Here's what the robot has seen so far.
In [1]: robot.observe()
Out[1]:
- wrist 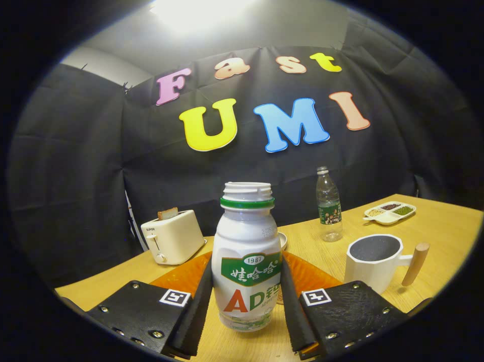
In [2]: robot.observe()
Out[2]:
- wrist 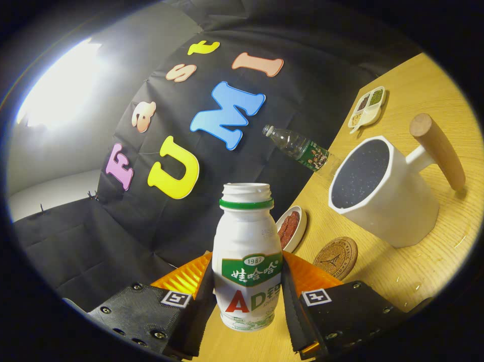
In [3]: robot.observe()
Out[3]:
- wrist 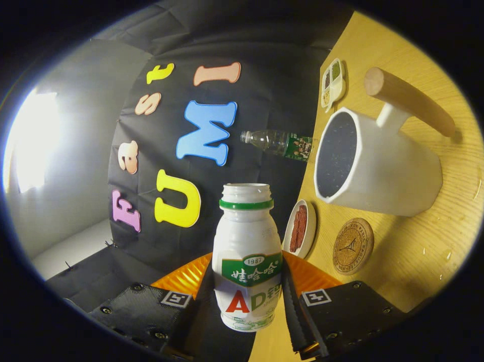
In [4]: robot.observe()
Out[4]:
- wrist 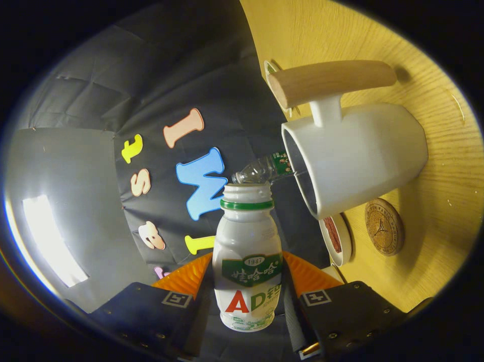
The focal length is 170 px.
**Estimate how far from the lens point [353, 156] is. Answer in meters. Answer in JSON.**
{"estimate_m": 0.060}

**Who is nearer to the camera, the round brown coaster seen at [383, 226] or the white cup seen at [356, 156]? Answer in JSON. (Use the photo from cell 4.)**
{"estimate": "white cup"}

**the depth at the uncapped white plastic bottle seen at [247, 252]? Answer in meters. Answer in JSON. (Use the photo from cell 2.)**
{"estimate_m": 0.092}

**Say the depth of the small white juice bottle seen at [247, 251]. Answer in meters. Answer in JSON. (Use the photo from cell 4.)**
{"estimate_m": 0.093}

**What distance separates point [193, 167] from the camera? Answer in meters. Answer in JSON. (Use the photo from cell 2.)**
{"estimate_m": 0.783}

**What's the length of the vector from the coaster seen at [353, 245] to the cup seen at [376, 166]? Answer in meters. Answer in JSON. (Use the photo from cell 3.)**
{"estimate_m": 0.113}

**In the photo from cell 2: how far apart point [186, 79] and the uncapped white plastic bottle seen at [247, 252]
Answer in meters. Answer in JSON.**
{"estimate_m": 1.062}

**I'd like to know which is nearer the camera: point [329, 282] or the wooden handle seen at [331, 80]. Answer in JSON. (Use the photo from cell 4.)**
{"estimate": "wooden handle seen at [331, 80]"}

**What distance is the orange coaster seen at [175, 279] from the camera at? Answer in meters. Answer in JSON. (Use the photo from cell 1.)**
{"estimate_m": 0.083}

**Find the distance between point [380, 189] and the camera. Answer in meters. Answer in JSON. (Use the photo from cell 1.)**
{"estimate_m": 0.656}

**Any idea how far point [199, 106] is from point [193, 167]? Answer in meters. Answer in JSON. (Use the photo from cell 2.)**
{"estimate_m": 0.371}

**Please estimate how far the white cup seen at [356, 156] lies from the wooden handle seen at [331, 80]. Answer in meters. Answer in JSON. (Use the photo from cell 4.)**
{"estimate_m": 0.038}

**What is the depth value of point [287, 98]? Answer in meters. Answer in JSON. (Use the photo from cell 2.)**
{"estimate_m": 0.668}

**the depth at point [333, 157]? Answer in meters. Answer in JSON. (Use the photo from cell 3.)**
{"estimate_m": 0.098}

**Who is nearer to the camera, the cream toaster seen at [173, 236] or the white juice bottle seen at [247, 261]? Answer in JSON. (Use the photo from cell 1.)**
{"estimate": "white juice bottle"}

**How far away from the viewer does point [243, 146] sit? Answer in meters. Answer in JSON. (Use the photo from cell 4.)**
{"estimate_m": 0.771}

